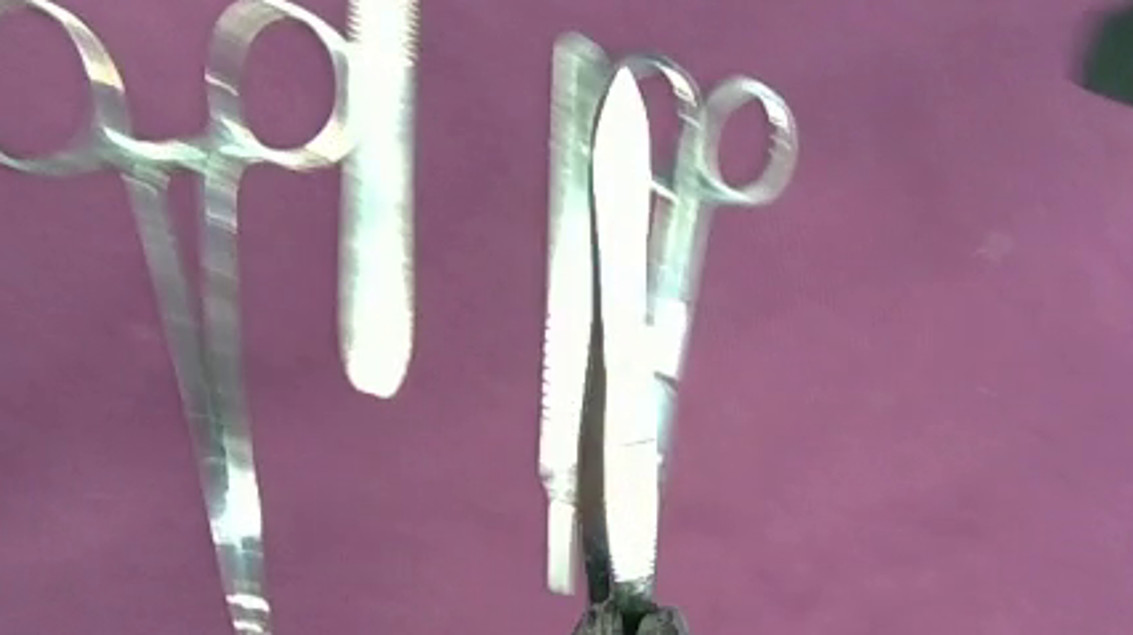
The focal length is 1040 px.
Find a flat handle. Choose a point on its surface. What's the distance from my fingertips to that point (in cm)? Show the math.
Where the fingertips would meet: at (638, 615), depth ≈ 14.8 cm
Flat handle: at (381, 144), depth ≈ 20.1 cm
Ahead = object depth − fingertip depth = 20.1 − 14.8 = 5.3 cm
Right of the fingertips ≈ -5.3 cm
Down from the fingertips ≈ -8.3 cm
Straight-line distance = √(ahead² + right² + down²) = √(5.3² + (-5.3)² + (-8.3)²) = 11.2 cm
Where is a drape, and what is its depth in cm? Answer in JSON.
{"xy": [974, 463], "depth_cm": 31.6}
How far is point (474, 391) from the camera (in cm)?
22.5
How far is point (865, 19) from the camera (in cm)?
25.1
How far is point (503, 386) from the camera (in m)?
0.23
